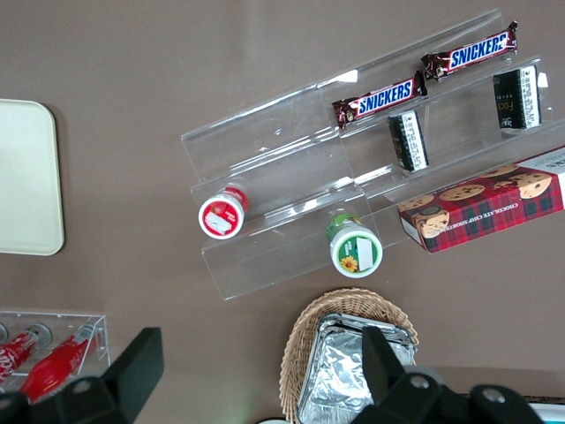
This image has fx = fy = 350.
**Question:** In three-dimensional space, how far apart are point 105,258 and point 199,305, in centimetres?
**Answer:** 18.1

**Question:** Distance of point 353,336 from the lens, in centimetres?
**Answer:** 55.9

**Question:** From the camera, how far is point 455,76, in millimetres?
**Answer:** 517

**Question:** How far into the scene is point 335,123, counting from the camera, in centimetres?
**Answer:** 53.5

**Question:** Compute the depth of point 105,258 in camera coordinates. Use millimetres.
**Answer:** 614

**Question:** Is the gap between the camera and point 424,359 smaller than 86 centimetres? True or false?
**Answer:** true

